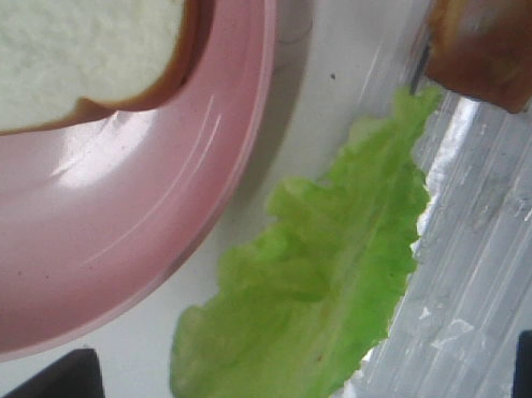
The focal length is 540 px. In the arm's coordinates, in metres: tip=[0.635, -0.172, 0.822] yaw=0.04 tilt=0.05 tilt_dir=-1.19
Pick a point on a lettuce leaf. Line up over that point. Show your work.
Lettuce leaf: at (301, 323)
Where the gripper would land: (300, 357)
Offset right in the picture ≈ 0.000 m
Offset up in the picture ≈ 0.009 m
Picture right, in the arm's axes = (cos(yaw), sin(yaw)) = (cos(0.04), sin(0.04)) = (0.999, 0.040)
Picture up, in the arm's axes = (-sin(yaw), cos(yaw)) = (-0.040, 0.999)
Move = offset right · picture right + offset up · picture up = 0.000 · (0.999, 0.040) + 0.009 · (-0.040, 0.999) = (0.000, 0.009) m
New position = tip + move = (0.635, -0.172) + (0.000, 0.009) = (0.635, -0.163) m
Length of the move = √(0.000² + 0.009²) = 0.009 m
Lined up before the move (within 0.02 m)? 0.009 < 0.02, so yes
